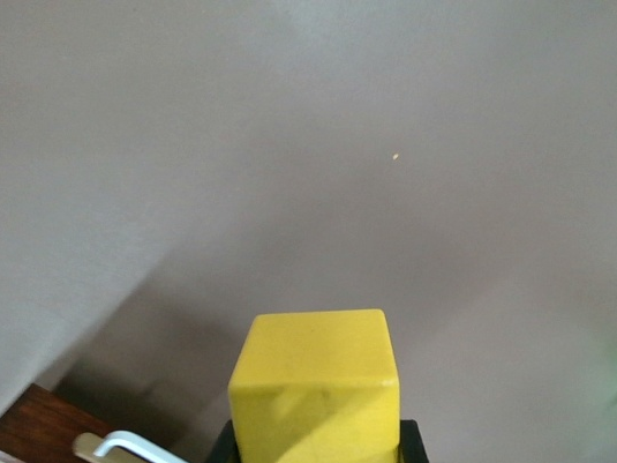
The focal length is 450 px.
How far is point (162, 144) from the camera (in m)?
0.45
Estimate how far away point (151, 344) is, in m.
0.55
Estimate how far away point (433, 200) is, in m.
0.50
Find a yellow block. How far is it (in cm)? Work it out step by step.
Position in the image: (314, 389)
Endpoints: (232, 414), (398, 406)
Apparent span = √((398 - 232)² + (414 - 406)²) = 166 px
Real span ≈ 4.8 cm
Depth = focal length × real span / apparent span = 450 × 4.8 / 166 = 13.0 cm
